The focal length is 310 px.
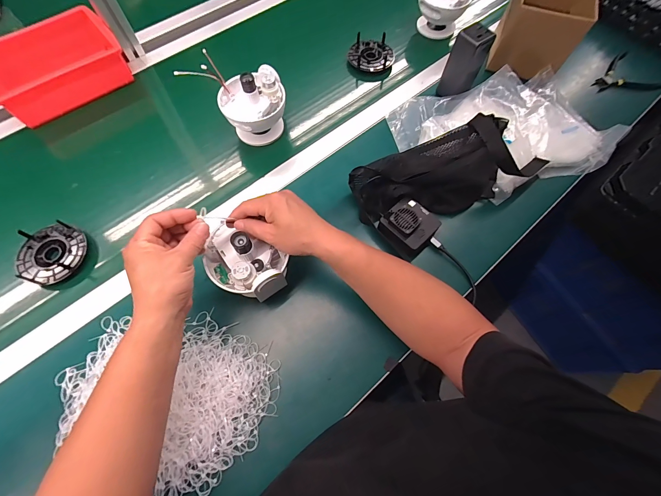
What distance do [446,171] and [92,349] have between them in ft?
1.939

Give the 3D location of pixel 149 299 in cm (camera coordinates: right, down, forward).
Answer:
(-18.7, 5.3, 31.6)

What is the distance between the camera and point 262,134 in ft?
1.956

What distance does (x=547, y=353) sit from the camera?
1099 millimetres

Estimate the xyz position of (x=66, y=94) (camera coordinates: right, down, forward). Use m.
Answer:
(-0.511, -0.297, 0.592)

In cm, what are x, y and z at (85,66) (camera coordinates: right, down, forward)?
(-46.9, -34.8, 58.5)

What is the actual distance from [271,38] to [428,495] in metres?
0.939

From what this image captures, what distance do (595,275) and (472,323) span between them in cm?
63.1

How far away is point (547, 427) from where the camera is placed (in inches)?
8.98

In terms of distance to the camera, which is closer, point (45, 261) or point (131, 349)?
point (131, 349)

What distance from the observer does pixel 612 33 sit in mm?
659

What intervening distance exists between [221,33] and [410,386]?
921 millimetres

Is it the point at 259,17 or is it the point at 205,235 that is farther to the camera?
the point at 259,17

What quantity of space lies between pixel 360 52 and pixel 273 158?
305 millimetres

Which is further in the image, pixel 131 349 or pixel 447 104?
pixel 447 104

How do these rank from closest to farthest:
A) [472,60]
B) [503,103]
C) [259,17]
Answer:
[472,60], [503,103], [259,17]

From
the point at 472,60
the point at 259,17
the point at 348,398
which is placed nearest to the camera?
the point at 348,398

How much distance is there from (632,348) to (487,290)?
1.256 ft

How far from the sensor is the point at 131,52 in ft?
2.160

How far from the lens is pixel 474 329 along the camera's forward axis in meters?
0.357

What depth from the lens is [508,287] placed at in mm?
1020

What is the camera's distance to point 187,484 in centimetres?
37.7

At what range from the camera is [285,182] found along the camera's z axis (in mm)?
566
